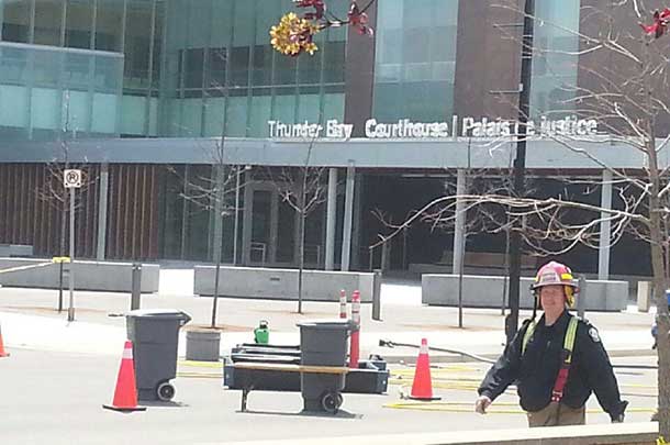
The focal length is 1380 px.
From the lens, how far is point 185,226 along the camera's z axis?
180 ft

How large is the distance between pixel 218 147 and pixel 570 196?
45.5 feet

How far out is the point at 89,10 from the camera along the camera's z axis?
57469 millimetres

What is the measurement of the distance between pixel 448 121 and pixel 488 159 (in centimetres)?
691

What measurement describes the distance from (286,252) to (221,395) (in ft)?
122

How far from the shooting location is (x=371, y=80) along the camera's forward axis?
50.1 m

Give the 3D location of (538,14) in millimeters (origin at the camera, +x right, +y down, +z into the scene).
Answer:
(6473, -6595, 43906)

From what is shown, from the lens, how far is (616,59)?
34.7 m

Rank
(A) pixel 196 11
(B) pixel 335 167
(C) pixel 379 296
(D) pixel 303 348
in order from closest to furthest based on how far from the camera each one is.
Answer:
(D) pixel 303 348
(C) pixel 379 296
(B) pixel 335 167
(A) pixel 196 11

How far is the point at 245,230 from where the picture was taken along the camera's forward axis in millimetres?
53281

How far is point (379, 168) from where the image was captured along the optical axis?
46.3 m

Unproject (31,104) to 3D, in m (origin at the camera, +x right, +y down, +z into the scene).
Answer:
(-12.09, -4.68, 55.03)

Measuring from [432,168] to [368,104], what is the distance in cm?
627

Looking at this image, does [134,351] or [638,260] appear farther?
[638,260]

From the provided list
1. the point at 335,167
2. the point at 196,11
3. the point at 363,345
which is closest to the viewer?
the point at 363,345

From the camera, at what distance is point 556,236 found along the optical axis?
11.5 meters

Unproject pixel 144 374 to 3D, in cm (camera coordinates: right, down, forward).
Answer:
(-226, 180, 1642)

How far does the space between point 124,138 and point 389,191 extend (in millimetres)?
10449

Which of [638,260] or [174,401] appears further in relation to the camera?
[638,260]

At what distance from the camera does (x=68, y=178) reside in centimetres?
2756

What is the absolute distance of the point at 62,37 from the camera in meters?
56.6

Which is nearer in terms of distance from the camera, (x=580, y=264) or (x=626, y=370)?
(x=626, y=370)

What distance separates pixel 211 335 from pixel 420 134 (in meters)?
26.3
